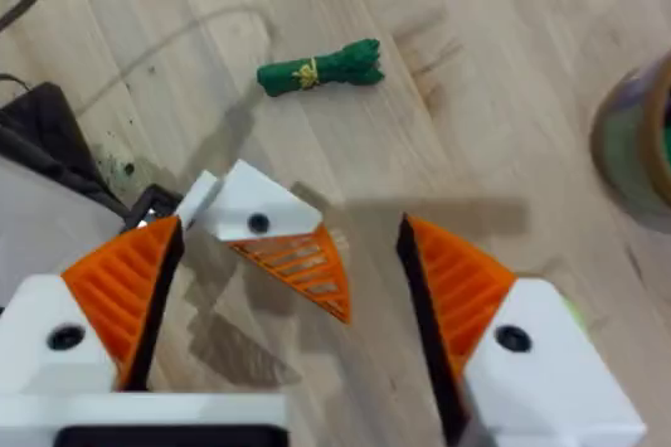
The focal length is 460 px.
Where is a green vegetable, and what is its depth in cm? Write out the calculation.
Location: (321, 67)
Edges: (258, 75), (379, 60)
Size in the image = √((379 − 258)² + (75 − 60)²) = 122 px
True size ≈ 9.9 cm
Distance from the camera = focal length × true size / size in the image = 460 × 9.9 / 122 = 37.3 cm
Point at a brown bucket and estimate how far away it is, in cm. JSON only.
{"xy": [642, 139], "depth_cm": 27.9}
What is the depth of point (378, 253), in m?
0.394
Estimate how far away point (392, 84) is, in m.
0.386
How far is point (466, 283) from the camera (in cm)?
13.8
